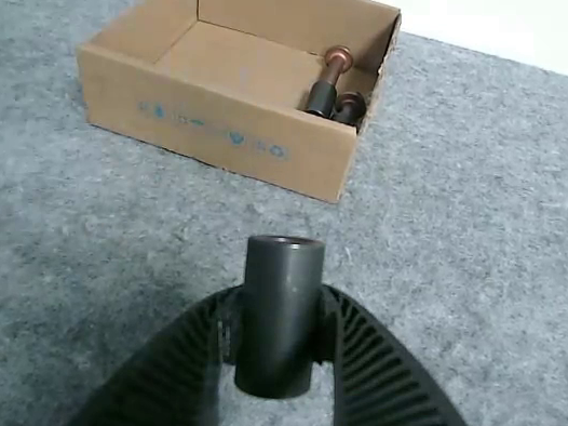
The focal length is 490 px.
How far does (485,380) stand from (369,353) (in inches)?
5.51

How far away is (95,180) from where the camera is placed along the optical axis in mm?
262

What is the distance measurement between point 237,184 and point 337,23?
0.519 ft

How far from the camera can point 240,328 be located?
0.387ft

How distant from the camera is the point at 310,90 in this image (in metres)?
0.341

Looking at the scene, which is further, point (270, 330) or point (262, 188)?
point (262, 188)

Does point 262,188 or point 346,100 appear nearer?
point 262,188

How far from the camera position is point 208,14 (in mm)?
378

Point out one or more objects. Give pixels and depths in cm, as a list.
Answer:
- dark sleeve [283, 290]: 11.6 cm
- box [217, 130]: 25.9 cm

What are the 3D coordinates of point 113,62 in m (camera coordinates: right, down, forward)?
(-0.086, -0.076, 0.249)

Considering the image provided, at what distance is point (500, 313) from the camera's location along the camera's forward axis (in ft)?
0.773

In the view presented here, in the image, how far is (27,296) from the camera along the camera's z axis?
21.2 cm

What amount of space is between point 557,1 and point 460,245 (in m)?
0.250

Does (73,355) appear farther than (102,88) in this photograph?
No

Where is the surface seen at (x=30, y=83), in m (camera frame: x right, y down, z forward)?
(-0.157, -0.080, 0.310)

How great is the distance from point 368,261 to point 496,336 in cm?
6.9

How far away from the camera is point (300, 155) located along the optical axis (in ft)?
0.829

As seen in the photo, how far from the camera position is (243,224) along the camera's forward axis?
25.4cm
